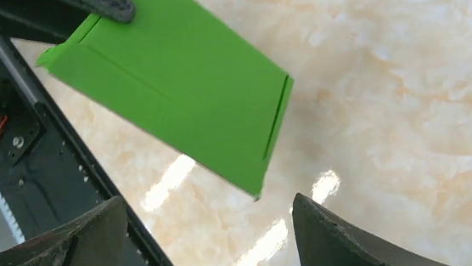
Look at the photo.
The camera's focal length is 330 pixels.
Measure how far the bright green paper box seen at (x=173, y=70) is from the gripper's fingertips. Give it in cm. No need to be exact.
Answer:
Distance is 8 cm.
